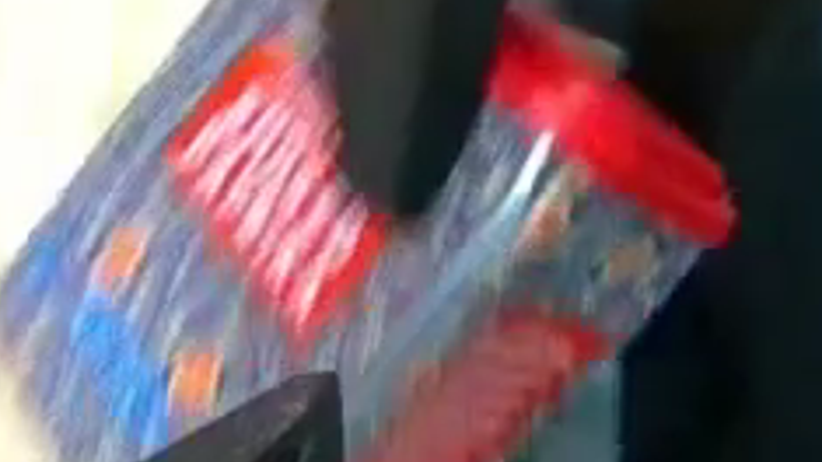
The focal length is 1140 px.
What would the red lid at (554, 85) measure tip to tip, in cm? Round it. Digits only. 3
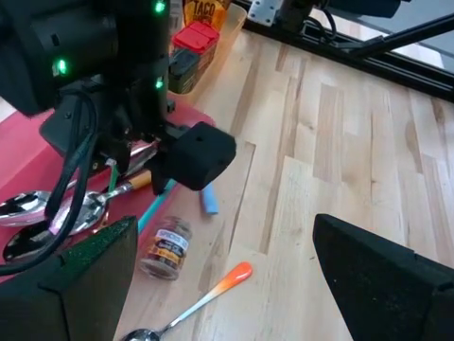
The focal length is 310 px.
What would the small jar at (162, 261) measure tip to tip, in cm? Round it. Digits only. 6
